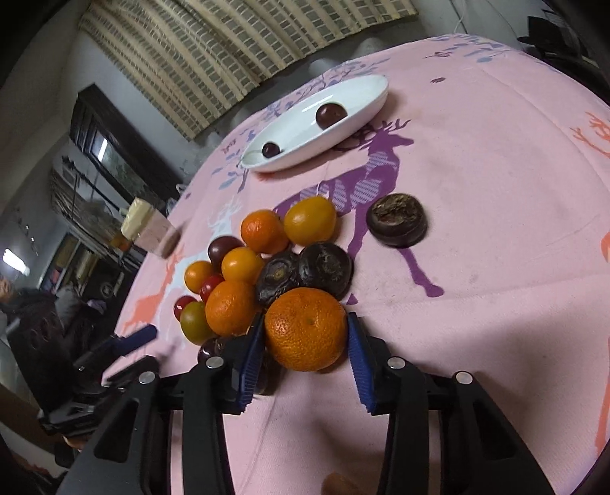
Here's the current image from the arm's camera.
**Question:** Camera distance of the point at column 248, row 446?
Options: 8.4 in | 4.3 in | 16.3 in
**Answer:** 4.3 in

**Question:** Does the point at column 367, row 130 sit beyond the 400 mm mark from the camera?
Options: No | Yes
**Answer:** No

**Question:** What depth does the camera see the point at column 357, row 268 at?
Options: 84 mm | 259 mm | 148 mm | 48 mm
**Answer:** 148 mm

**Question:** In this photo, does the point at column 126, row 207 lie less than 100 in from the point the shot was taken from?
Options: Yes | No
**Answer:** Yes

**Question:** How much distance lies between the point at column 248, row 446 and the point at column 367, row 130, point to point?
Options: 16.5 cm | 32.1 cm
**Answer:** 32.1 cm

